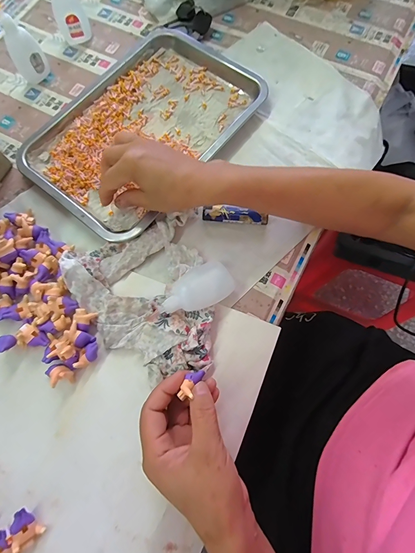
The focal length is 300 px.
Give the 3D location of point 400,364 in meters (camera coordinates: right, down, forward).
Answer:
(0.233, 0.107, 0.365)

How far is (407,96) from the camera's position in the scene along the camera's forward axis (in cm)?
63.7

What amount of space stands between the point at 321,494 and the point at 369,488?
0.061m

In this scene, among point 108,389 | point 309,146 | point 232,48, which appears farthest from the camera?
point 232,48

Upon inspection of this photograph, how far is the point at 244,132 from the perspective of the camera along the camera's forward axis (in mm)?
410

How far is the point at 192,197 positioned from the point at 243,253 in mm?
96

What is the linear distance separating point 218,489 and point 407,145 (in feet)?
2.500

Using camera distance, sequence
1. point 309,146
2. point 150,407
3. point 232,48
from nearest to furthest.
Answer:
1. point 150,407
2. point 309,146
3. point 232,48

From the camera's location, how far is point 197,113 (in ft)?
1.400

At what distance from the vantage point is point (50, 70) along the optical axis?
461 millimetres

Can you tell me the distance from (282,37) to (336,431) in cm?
56.0

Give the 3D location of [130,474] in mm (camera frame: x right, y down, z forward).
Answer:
(-77, 197, 300)

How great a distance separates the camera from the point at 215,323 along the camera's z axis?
33.5 cm

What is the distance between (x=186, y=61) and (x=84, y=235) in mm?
309

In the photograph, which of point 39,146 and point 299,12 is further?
point 299,12

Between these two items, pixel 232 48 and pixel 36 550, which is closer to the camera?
pixel 36 550

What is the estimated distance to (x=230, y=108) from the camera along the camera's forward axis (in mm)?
425

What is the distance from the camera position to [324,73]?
1.445 ft

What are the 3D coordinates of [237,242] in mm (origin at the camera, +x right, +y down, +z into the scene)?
(36, -41, 364)

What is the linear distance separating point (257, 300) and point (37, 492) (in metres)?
0.293

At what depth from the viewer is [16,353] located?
1.089 ft

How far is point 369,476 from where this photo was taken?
291 mm

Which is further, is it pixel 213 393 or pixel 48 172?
pixel 48 172
